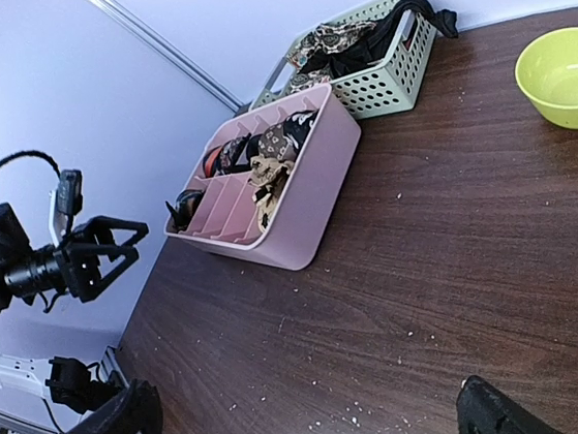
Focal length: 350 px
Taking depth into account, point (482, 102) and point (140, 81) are 77.4 centimeters apart.
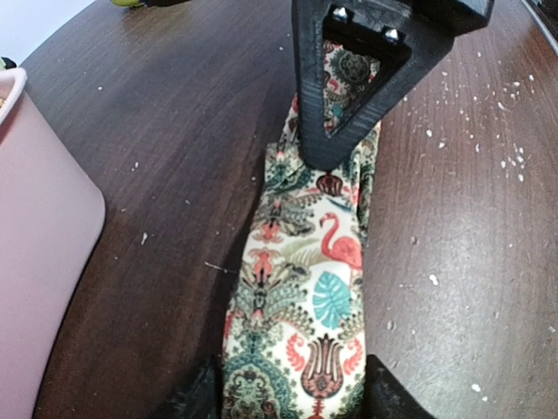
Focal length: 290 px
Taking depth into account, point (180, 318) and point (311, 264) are 6.3 centimeters apart.
